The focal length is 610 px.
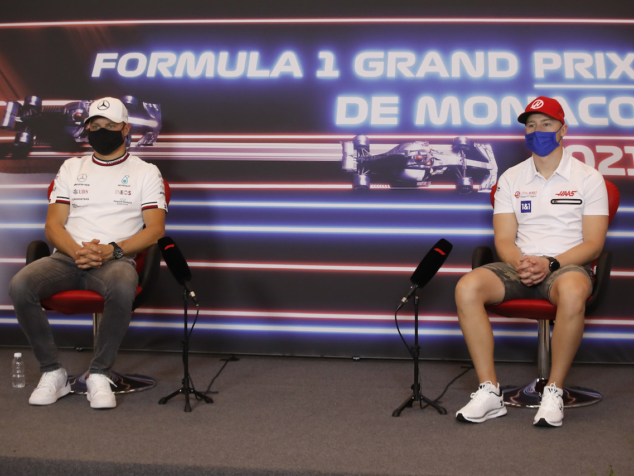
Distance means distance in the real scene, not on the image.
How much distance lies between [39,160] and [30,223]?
42 centimetres

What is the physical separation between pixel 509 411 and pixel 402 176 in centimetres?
161

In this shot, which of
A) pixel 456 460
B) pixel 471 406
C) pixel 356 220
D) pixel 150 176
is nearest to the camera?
pixel 456 460

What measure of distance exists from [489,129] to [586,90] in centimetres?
64

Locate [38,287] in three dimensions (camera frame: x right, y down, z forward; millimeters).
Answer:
(-1320, 233, 2918)

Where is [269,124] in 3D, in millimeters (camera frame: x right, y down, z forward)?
(-303, -728, 3907)

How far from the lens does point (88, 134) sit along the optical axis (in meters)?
3.20

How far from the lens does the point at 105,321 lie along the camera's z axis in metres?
2.89

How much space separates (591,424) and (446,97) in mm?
2103

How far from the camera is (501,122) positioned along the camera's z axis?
374cm

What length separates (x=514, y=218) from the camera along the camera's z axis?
3050 mm

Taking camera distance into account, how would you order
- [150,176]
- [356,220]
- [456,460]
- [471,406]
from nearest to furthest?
[456,460] < [471,406] < [150,176] < [356,220]

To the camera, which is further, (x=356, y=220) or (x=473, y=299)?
(x=356, y=220)

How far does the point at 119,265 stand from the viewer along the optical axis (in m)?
2.97

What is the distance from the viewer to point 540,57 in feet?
12.3

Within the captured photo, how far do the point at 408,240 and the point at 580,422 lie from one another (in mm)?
1546

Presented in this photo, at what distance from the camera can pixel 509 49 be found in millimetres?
3757

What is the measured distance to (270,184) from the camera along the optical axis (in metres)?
3.89

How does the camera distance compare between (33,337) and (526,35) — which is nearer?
(33,337)

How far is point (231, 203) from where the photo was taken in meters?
3.93

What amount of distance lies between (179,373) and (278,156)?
1.45 m

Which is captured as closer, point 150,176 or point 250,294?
point 150,176

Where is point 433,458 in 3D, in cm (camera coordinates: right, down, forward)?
(42, 79, 218)
